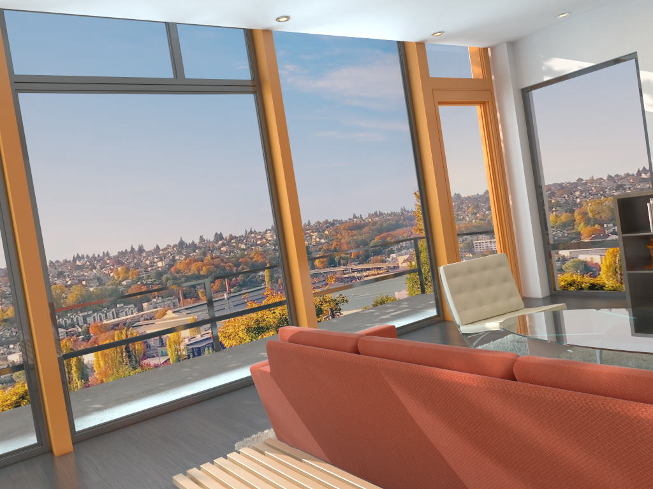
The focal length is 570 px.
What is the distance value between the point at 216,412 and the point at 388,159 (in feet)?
10.7

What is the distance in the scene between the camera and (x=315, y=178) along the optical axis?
5.61 meters

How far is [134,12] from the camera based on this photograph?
14.2 feet

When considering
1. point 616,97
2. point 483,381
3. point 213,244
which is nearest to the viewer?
point 483,381

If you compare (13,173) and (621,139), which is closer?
(13,173)

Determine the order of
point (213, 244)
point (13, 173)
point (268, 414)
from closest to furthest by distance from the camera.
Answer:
point (268, 414) < point (13, 173) < point (213, 244)

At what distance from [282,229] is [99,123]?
1.82 meters

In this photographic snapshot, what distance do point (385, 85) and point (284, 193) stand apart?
1.93m

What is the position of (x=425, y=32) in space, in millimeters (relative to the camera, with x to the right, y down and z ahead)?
(1037, -2187, 5953)

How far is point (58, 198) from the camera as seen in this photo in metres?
4.24

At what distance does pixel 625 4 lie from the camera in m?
5.80

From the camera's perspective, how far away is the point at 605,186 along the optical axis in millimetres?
6315

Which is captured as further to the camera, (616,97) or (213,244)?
(616,97)

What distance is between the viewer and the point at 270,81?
5150mm

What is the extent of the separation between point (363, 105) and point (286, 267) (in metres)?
1.99

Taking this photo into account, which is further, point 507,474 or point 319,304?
point 319,304

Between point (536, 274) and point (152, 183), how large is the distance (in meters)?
4.71

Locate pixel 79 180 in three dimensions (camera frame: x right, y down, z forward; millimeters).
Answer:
(-1895, -454, 4336)

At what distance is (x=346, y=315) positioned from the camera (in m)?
5.73

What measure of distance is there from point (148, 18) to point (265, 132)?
1.38 meters

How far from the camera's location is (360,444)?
2.41 meters

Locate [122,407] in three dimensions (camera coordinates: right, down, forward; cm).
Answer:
(-160, 131, 442)

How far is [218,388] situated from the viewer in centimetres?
487
